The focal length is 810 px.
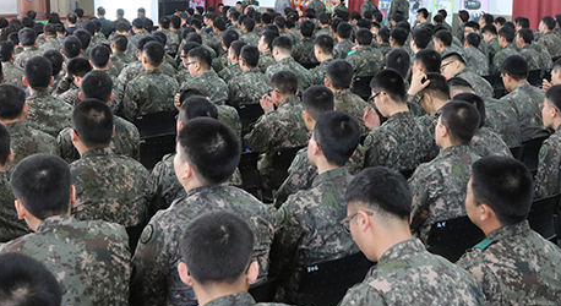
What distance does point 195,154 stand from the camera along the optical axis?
334cm

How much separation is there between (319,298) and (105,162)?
1401mm

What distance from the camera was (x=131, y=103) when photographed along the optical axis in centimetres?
755

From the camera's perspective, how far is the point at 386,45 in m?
11.4

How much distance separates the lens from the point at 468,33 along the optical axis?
10326 mm

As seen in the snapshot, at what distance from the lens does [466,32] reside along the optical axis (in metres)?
10.8

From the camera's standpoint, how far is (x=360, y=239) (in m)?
2.70

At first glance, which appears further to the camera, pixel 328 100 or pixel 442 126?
pixel 328 100

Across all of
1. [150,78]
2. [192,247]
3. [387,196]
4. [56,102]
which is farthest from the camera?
[150,78]

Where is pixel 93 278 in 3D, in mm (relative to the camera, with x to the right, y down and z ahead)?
(-651, 440, 2839)

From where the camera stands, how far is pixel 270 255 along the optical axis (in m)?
3.58

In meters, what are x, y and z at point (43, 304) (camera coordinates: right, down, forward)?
(-0.56, 0.36, 1.92)

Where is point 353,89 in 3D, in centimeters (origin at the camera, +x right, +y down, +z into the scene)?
(85, -73, 941)

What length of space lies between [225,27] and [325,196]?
984 centimetres

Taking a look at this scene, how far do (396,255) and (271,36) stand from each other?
7.13 m

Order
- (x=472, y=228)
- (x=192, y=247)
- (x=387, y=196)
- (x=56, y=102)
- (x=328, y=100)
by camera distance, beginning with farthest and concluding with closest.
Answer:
(x=56, y=102) > (x=328, y=100) > (x=472, y=228) > (x=387, y=196) > (x=192, y=247)

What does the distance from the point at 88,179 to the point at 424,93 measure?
2.53 meters

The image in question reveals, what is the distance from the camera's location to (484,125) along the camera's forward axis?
18.2 feet

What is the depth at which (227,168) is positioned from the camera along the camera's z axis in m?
3.35

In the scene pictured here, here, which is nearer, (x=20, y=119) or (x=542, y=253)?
(x=542, y=253)

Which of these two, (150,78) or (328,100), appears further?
(150,78)

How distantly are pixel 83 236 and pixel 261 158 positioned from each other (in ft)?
9.24

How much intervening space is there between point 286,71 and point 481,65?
4.49 m
